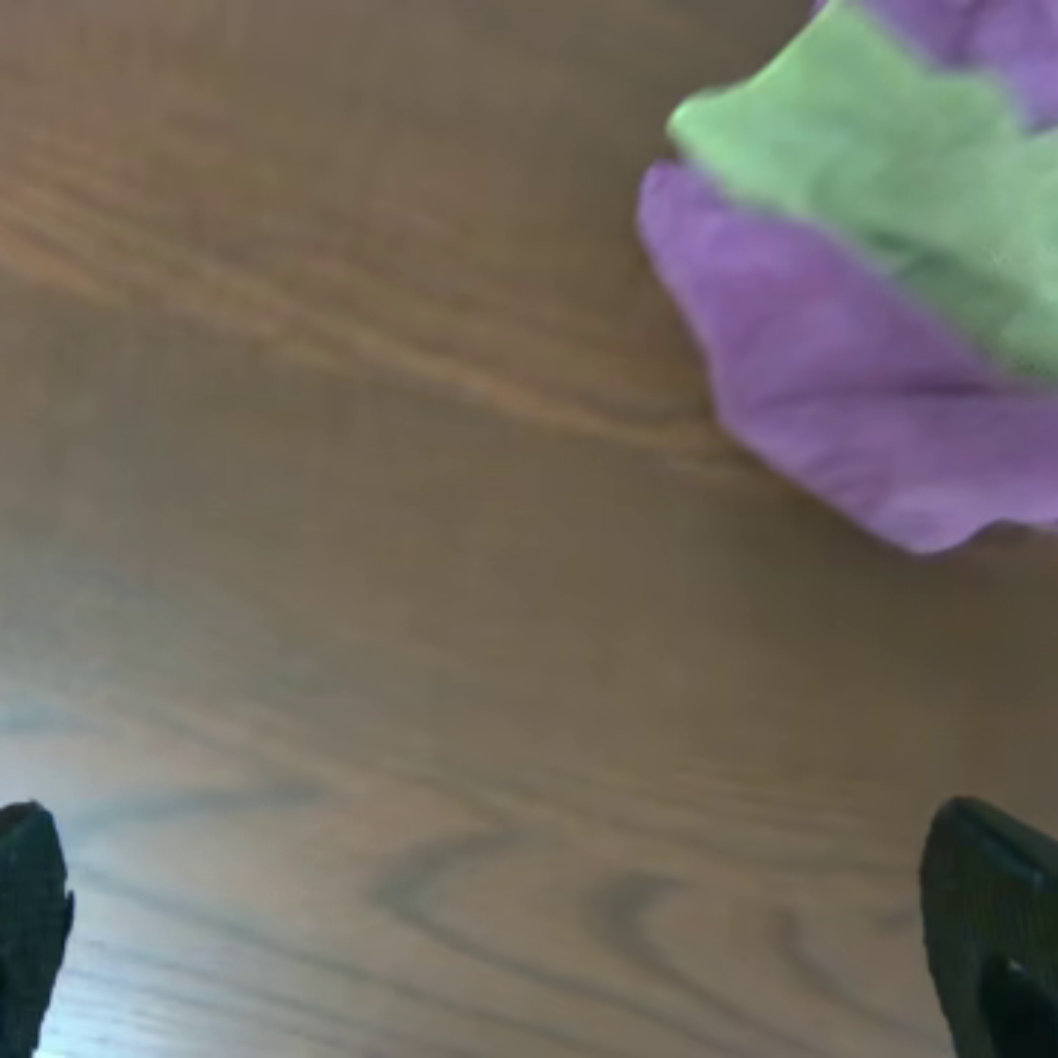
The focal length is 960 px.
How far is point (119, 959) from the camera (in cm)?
38.0
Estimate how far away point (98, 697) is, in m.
0.40
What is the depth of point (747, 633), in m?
0.44
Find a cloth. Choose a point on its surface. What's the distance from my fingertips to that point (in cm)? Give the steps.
Where the fingertips would meet: pixel (477, 874), depth ≈ 9.5 cm
Cloth: pixel (936, 445), depth ≈ 40.6 cm
Ahead = object depth - fingertip depth = 40.6 - 9.5 = 31.1 cm
Right of the fingertips ≈ 19.5 cm
Down from the fingertips ≈ -6.9 cm
Distance = √(ahead² + right² + down²) = √(31.1² + 19.5² + (-6.9)²) = 37.4 cm
